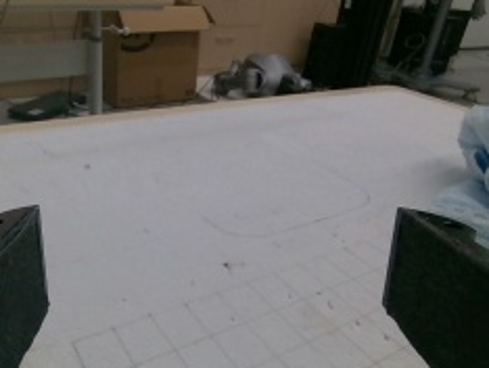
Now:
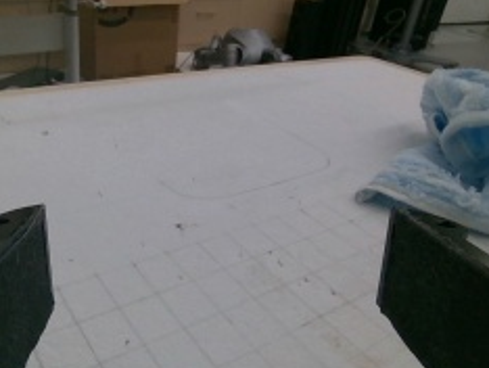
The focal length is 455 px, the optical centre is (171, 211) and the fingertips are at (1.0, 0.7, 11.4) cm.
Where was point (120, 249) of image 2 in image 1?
[170, 289]
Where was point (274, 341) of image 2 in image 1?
out of view
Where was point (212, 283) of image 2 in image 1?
[264, 325]
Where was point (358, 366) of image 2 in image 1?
out of view
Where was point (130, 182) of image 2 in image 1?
[174, 219]
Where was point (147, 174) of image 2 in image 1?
[190, 210]
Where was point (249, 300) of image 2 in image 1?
[303, 343]
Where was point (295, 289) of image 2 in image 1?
[348, 333]
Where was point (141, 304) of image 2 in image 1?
[196, 346]
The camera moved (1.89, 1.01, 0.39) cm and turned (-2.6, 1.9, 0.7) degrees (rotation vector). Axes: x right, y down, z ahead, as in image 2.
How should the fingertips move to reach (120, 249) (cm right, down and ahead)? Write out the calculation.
In image 1: (170, 289)
Lens distortion: small
With the camera's turn undone = (170, 289) rotated by (2.6, -1.9, -0.7) degrees = (156, 268)
Shift in x = 156 - 120 = 36 px
Pixels from centre = 156 - 171 = -15 px
Depth = (focal length * move right - pixels from centre * move ahead) / shift = (455 * 1.89 - (-15) * 0.39) / 36 = (859.95 - (-5.85)) / 36 = 865.8 / 36 = 24.0 cm
Right of the camera = (x - centre x) * depth / focal length = (120 - 171) * 24.0 / 455 = -2.7 cm
Down from the camera = (y - centre y) * depth / focal length = (249 - 211) * 24.0 / 455 = 2.0 cm
From the fingertips = (right, down, depth) - fingertips = (-2.7, 2.0, 24.0) - (1.0, 0.7, 11.4) = (-3.7, 1.3, 12.6) cm
Is that point where the fingertips would close? no
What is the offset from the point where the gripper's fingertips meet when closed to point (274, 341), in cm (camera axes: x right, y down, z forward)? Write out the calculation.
In image 1: out of view, so can't triangulate
Depth: about 19.2 cm
Right of the camera = (x - centre x) * depth / focal length = (274 - 171) * 19.2 / 455 = 4.3 cm
Down from the camera = (y - centre y) * depth / focal length = (341 - 211) * 19.2 / 455 = 5.5 cm
From the fingertips = (right, down, depth) - fingertips = (4.3, 5.5, 19.2) - (1.0, 0.7, 11.4) = (3.3, 4.8, 7.8) cm
Is that point where the fingertips would close? no
